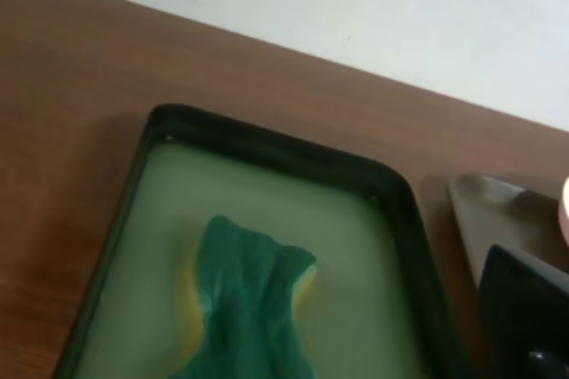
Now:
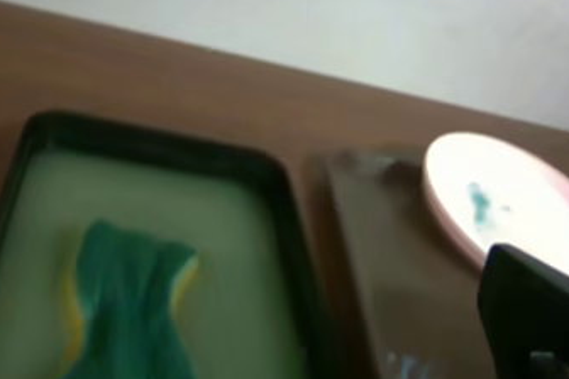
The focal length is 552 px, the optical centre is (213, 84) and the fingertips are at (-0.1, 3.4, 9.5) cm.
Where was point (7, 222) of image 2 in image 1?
[129, 209]
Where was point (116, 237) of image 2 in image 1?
[236, 234]
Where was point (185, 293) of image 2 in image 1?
[304, 301]
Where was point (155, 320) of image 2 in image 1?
[275, 322]
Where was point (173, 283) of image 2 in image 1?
[293, 288]
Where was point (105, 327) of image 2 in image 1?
[226, 322]
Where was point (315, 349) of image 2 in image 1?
out of view
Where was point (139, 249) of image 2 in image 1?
[259, 248]
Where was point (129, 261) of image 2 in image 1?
[249, 259]
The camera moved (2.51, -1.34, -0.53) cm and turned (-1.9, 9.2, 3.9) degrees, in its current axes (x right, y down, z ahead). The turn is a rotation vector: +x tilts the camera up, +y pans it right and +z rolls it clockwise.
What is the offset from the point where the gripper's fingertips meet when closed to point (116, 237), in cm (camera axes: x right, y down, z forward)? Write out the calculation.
Same point in image 1: (236, 234)
Lens distortion: small
With the camera's turn undone = (236, 234) rotated by (1.9, -9.2, -3.9) degrees = (157, 216)
Shift in x = 157 - 116 = 41 px
Pixels from centre = 157 - 213 = -56 px
Depth = (focal length * move right - pixels from centre * move ahead) / shift = (552 * 2.51 - (-56) * (-0.53)) / 41 = (1385.52 - 29.68) / 41 = 1355.84 / 41 = 33.1 cm
Right of the camera = (x - centre x) * depth / focal length = (116 - 213) * 33.1 / 552 = -5.8 cm
Down from the camera = (y - centre y) * depth / focal length = (237 - 84) * 33.1 / 552 = 9.2 cm
Offset = (right, down, depth) - fingertips = (-5.8, 9.2, 33.1) - (-0.1, 3.4, 9.5) = (-5.7, 5.8, 23.6) cm
Between the fingers? no
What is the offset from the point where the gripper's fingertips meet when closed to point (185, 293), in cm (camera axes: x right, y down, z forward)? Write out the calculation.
Same point in image 1: (304, 301)
Lens distortion: small
With the camera's turn undone = (304, 301) rotated by (1.9, -9.2, -3.9) degrees = (228, 273)
Shift in x = 228 - 185 = 43 px
Pixels from centre = 228 - 213 = 15 px
Depth = (focal length * move right - pixels from centre * move ahead) / shift = (552 * 2.51 - 15 * (-0.53)) / 43 = (1385.52 - (-7.95)) / 43 = 1393.47 / 43 = 32.4 cm
Right of the camera = (x - centre x) * depth / focal length = (185 - 213) * 32.4 / 552 = -1.6 cm
Down from the camera = (y - centre y) * depth / focal length = (293 - 84) * 32.4 / 552 = 12.3 cm
Offset = (right, down, depth) - fingertips = (-1.6, 12.3, 32.4) - (-0.1, 3.4, 9.5) = (-1.5, 8.9, 22.9) cm
Between the fingers? no
